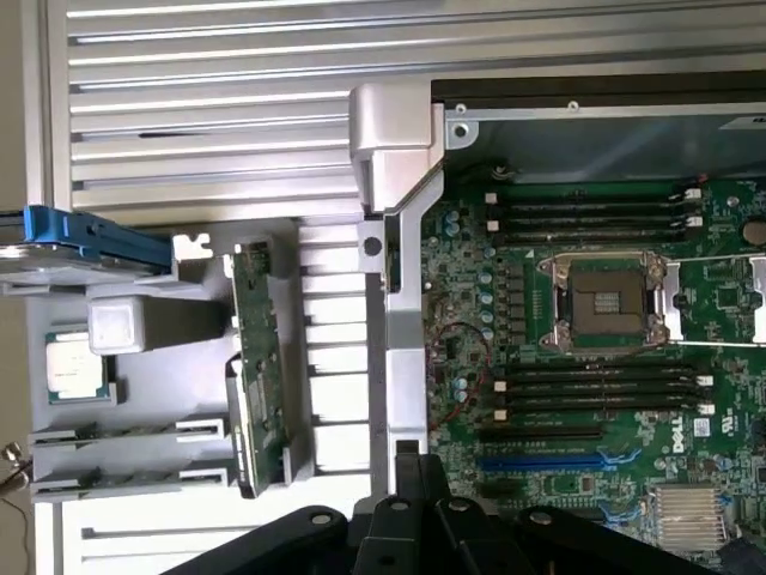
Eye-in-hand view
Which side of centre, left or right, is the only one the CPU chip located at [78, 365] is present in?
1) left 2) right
1
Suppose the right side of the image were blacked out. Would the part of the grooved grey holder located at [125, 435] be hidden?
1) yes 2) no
2
